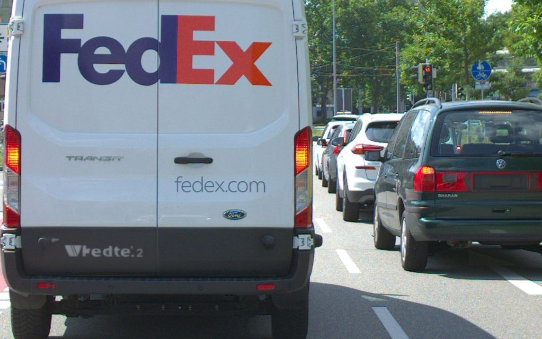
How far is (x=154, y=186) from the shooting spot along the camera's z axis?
984 centimetres

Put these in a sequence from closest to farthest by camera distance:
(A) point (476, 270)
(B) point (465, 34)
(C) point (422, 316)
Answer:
1. (C) point (422, 316)
2. (A) point (476, 270)
3. (B) point (465, 34)

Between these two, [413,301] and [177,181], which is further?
[413,301]

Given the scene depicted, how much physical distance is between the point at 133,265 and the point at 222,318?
1.31m

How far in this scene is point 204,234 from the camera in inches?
386

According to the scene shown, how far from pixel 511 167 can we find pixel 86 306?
245 inches

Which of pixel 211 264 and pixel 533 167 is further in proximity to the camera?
pixel 533 167

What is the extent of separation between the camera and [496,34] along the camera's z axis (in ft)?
126

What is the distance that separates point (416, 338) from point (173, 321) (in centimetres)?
179

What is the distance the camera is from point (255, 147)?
32.4 ft

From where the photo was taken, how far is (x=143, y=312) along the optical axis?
427 inches

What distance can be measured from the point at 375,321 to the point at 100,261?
3.36 meters

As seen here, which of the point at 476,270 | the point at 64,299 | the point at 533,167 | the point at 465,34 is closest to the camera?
the point at 64,299

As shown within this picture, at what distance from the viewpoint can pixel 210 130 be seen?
9867 mm

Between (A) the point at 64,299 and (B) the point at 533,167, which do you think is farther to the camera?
(B) the point at 533,167

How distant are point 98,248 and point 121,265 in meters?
0.20

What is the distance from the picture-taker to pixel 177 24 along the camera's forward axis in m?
9.88

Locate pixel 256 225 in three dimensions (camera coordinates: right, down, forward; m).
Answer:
(-0.09, 0.34, 9.85)

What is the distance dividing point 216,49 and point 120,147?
833 millimetres

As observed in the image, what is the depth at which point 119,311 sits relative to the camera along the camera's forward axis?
1080cm

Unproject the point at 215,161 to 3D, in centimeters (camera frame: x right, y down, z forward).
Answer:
(-34, -5, 985)

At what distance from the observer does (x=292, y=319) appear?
32.2 feet

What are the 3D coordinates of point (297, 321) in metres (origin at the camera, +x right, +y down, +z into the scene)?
(0.17, 0.99, 10.64)
